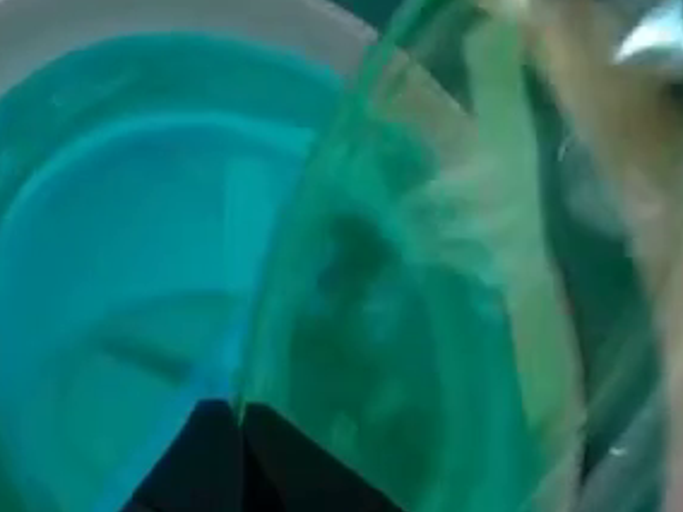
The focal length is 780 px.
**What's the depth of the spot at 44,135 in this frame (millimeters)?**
Its depth is about 168 millimeters.

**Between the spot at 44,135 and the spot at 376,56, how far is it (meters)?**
The distance is about 0.093 meters.

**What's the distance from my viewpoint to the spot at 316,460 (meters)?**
Somewhere near 0.086 meters.

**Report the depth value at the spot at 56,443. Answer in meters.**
Roughly 0.151 meters.

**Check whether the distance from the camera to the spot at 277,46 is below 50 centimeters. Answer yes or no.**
Yes

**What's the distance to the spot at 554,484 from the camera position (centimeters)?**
Its depth is about 20.2 centimeters.

